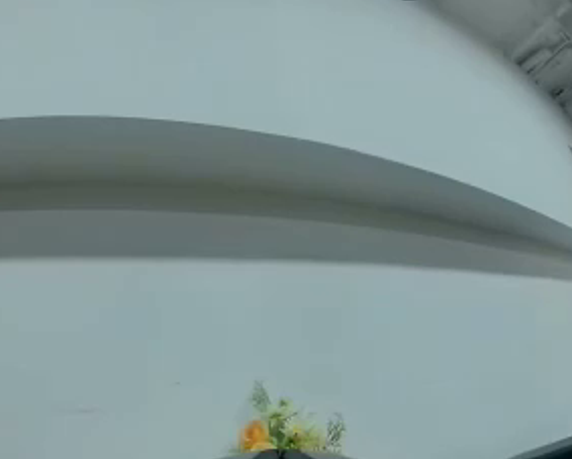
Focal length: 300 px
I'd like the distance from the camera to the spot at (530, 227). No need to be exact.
Depth: 1.08 metres.
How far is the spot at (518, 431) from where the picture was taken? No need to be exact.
Close to 0.68 metres.
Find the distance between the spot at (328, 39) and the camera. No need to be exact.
Maybe 0.84 metres.
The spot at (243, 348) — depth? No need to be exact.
I'd say 0.52 metres.
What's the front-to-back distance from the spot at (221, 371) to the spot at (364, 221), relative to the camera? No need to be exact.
0.32 metres.
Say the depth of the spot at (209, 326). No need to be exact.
That's 0.52 metres.
